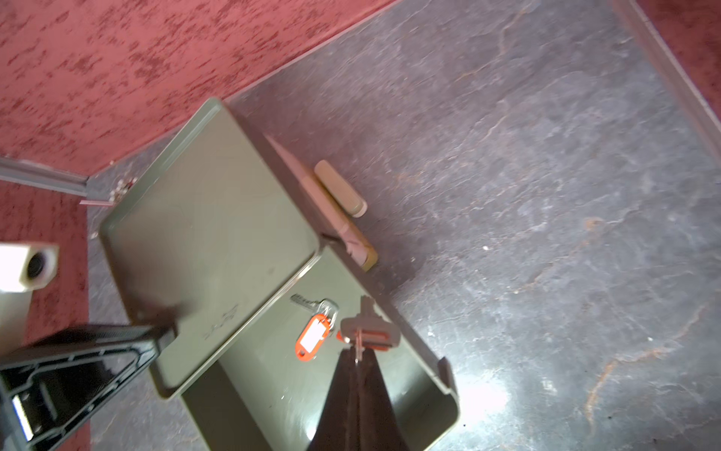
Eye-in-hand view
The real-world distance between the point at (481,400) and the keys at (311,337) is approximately 25cm.
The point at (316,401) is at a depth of 25cm.
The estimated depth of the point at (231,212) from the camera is 24cm.
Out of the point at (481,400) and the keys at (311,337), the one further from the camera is the point at (481,400).
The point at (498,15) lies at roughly 41cm from the camera.
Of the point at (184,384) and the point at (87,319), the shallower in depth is the point at (184,384).
